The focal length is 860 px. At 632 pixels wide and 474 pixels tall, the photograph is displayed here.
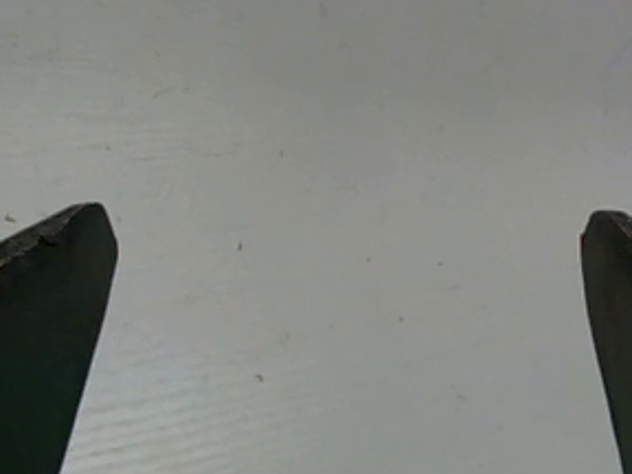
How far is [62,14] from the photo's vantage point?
1.072ft

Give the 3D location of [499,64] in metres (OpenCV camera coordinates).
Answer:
(0.102, -0.095, 0.465)

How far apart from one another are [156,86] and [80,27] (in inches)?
1.49

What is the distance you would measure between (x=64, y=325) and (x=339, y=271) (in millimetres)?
269

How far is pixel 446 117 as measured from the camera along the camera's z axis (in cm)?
44.0

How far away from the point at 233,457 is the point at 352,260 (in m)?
0.100

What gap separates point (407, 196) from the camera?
1.389 feet

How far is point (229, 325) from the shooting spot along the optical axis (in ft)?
1.203

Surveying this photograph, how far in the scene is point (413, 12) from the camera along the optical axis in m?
0.430

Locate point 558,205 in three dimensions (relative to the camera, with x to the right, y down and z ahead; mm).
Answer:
(140, -18, 490)

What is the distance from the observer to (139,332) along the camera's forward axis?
0.344 meters

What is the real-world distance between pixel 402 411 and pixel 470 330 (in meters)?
0.058

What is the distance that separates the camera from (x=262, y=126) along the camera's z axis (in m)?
0.377

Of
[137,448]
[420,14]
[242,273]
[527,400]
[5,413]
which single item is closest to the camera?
[5,413]

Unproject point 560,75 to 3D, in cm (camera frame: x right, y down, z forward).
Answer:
(14.5, -9.5, 49.5)

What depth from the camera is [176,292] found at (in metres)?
0.353

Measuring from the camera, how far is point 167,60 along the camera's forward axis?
0.352 meters

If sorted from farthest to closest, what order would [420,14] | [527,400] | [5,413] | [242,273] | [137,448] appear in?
[527,400] → [420,14] → [242,273] → [137,448] → [5,413]

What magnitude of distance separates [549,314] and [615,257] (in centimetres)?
36.7

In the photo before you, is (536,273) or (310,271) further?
(536,273)

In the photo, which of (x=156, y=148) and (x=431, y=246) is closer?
(x=156, y=148)

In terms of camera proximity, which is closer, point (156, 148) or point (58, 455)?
point (58, 455)

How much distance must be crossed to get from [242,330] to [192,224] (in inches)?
1.96
